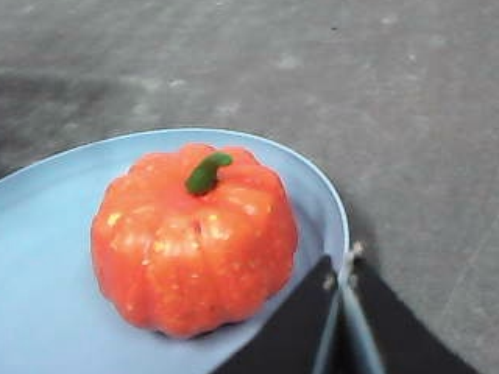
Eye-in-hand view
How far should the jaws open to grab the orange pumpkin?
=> 7.9 cm
